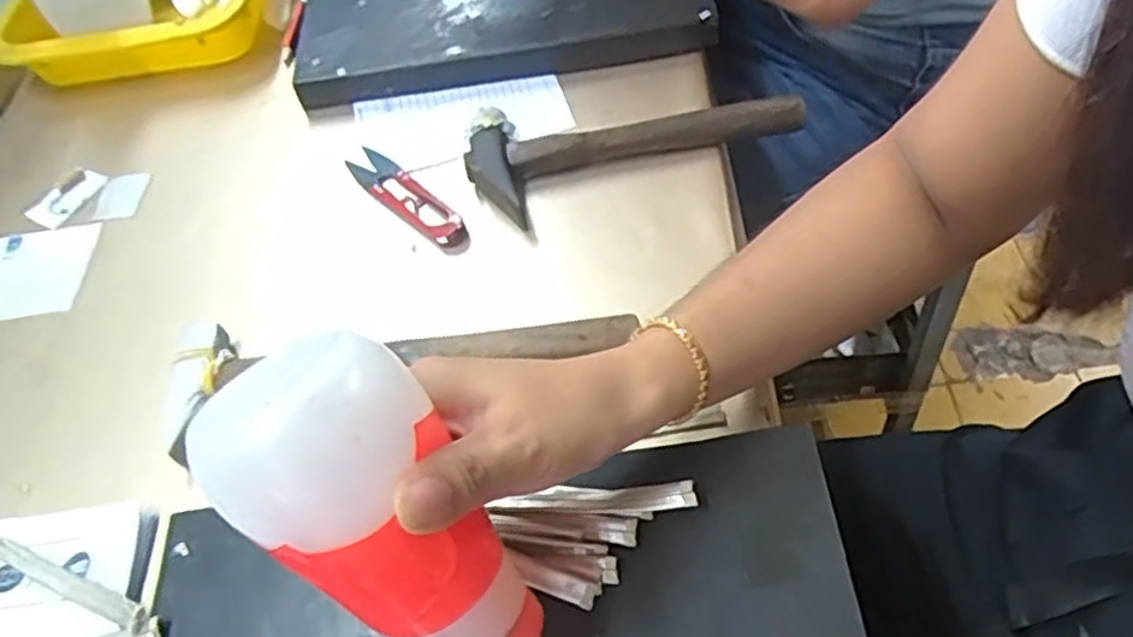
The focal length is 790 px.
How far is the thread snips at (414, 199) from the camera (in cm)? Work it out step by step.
Edges: (345, 160), (455, 250)
Physical span ≈ 9.1 cm
Span in the image = √((455 - 345)² + (250 - 160)²) = 142 px
Distance = focal length × physical span / span in the image = 790 × 9.1 / 142 = 50.6 cm
